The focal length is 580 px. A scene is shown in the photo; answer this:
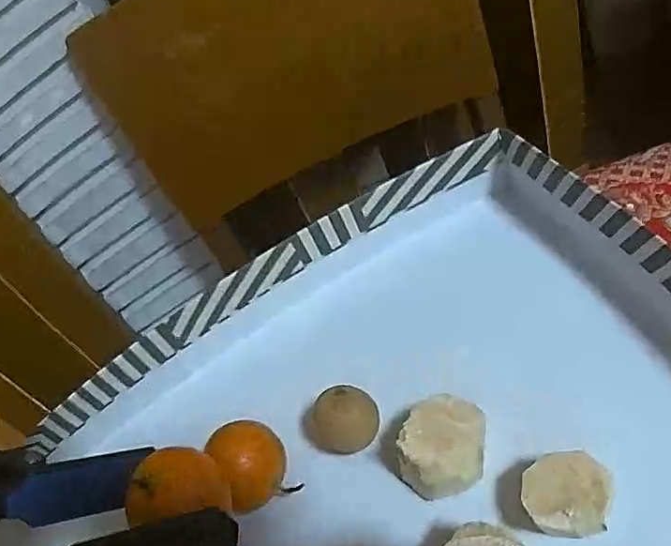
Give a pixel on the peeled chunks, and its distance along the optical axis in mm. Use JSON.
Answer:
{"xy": [439, 447], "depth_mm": 183}

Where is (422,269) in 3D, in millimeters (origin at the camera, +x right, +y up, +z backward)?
(40, 2, -267)

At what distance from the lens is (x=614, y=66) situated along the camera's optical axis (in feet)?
2.370

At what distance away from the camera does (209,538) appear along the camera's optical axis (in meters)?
0.146

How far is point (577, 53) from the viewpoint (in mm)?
709

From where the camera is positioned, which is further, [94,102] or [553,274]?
[94,102]

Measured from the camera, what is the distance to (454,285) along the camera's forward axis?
0.253 metres

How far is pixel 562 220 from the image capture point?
242mm

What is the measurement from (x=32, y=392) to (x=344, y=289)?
53.8 centimetres

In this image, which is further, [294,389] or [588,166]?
[588,166]

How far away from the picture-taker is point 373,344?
0.247 m

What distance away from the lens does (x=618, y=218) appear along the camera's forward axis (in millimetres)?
205

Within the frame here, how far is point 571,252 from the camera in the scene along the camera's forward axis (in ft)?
0.782

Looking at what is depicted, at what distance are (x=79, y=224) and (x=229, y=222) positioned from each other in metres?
0.192

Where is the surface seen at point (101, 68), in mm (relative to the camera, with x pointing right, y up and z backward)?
(-243, 218, -529)

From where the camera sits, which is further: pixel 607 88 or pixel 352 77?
pixel 607 88

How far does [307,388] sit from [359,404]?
4.5 centimetres

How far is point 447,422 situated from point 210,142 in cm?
47.4
